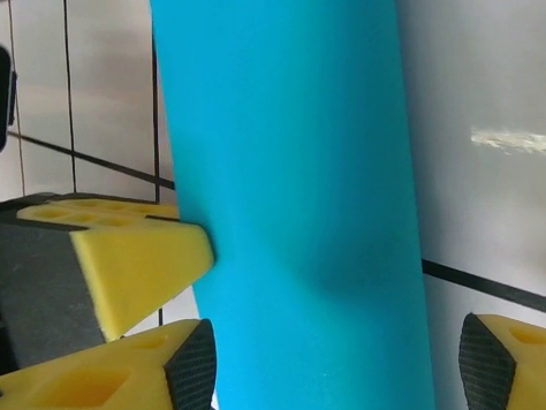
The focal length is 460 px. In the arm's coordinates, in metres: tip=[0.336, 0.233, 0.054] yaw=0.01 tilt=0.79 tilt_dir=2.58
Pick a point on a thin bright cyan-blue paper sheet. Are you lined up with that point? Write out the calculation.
Thin bright cyan-blue paper sheet: pixel (275, 24)
Where the gripper would land if it went straight down: (404, 305)
Gap right in the picture ≈ -0.023 m
Gap up in the picture ≈ 0.069 m
Picture right, in the arm's axes = (cos(yaw), sin(yaw)) = (cos(0.01), sin(0.01)) = (1.000, 0.010)
Picture up, in the arm's axes = (-sin(yaw), cos(yaw)) = (-0.010, 1.000)
Move = gap right × picture right + gap up × picture up = -0.023 × (1.000, 0.010) + 0.069 × (-0.010, 1.000) = (-0.024, 0.069) m
Target = tip + move = (0.336, 0.233) + (-0.024, 0.069) = (0.312, 0.302) m
Distance to move = √((-0.024)² + 0.069²) = 0.073 m
Lined up (within 0.02 m)? 0.073 ≥ 0.02, so no
